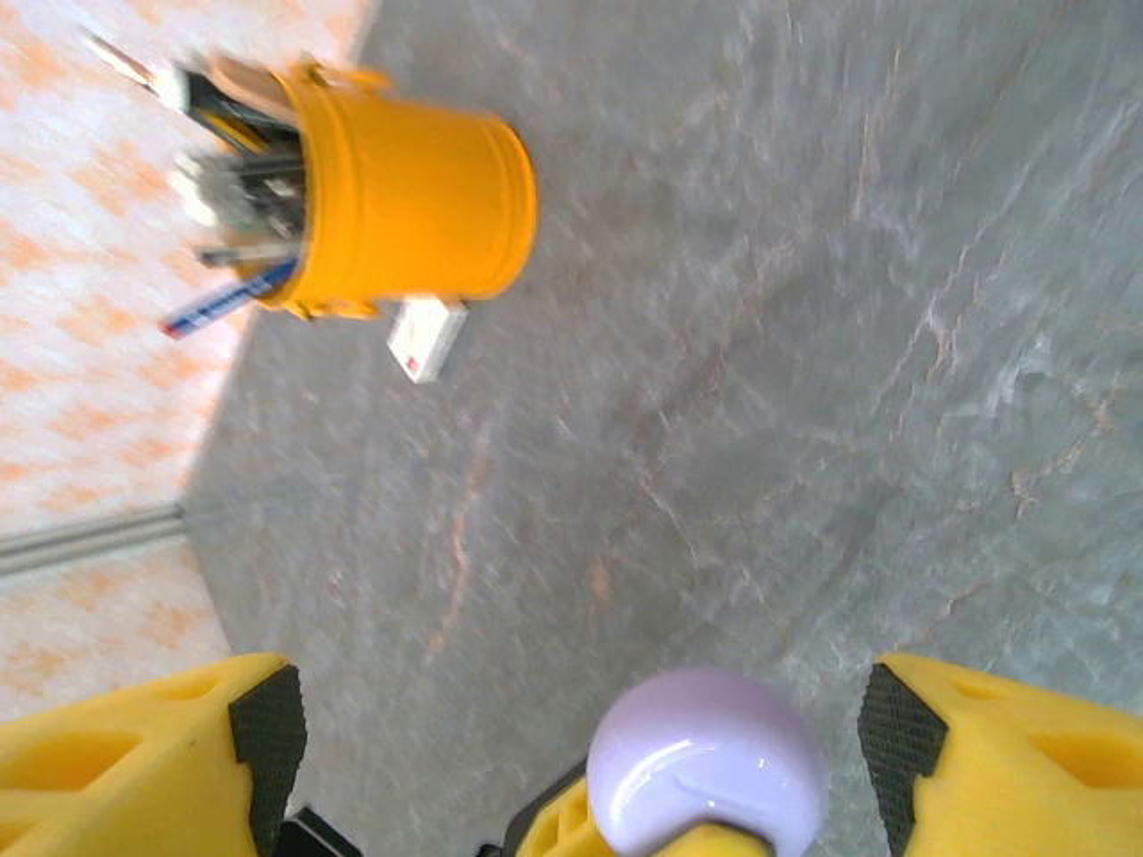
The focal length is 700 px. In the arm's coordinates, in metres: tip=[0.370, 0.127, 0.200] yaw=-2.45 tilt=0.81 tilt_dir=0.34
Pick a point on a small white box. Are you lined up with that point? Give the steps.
Small white box: pixel (425, 325)
Where the gripper would land, going straight down: (985, 451)
Error right in the image: about -0.277 m
Error up in the image: about 0.029 m
Image right, in the arm's axes = (cos(yaw), sin(yaw)) = (cos(-2.45), sin(-2.45)) = (-0.770, -0.638)
Image up, in the arm's axes = (-sin(yaw), cos(yaw)) = (0.638, -0.770)
Move = error right * image right + error up * image up = -0.277 * (-0.770, -0.638) + 0.029 * (0.638, -0.770) = (0.232, 0.154) m
Goal = tip + move = (0.370, 0.127) + (0.232, 0.154) = (0.602, 0.281) m
Distance to move = sqrt(0.232^2 + 0.154^2) = 0.278 m
Lined up (within 0.02 m)? 0.278 >= 0.02, so no
